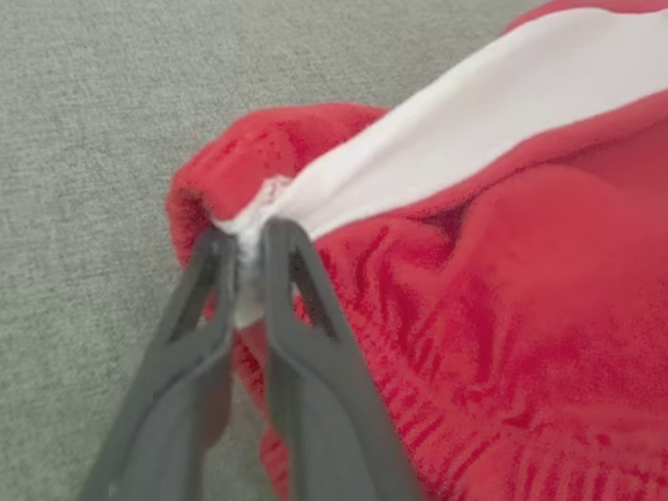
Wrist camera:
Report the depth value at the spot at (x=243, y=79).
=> 20.2 cm.
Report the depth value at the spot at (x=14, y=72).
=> 18.0 cm.
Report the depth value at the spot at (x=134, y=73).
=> 19.2 cm.
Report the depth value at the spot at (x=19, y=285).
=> 13.4 cm.
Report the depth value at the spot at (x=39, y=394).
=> 12.0 cm.
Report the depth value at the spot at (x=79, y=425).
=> 11.8 cm.
